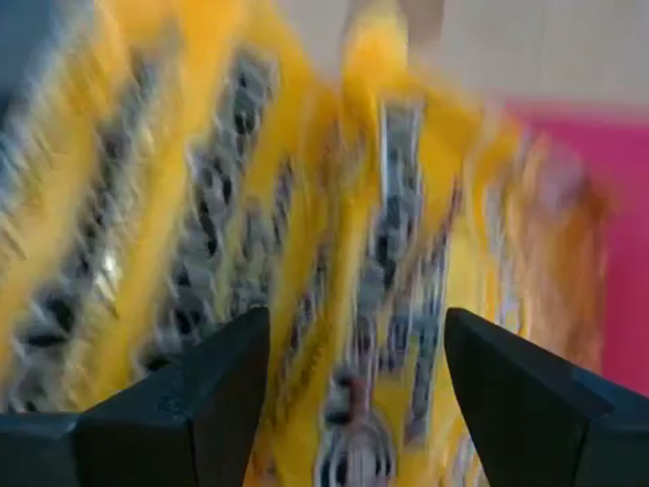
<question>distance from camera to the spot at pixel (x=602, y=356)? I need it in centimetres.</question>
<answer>16.1</answer>
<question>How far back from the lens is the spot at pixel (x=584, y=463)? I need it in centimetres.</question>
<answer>5.9</answer>
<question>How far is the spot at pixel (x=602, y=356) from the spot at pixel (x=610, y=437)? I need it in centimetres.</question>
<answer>12.7</answer>
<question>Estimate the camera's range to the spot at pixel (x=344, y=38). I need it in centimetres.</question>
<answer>21.9</answer>
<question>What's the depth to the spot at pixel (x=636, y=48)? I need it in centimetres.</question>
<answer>19.6</answer>
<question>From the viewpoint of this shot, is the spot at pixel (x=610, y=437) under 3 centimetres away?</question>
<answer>No.</answer>
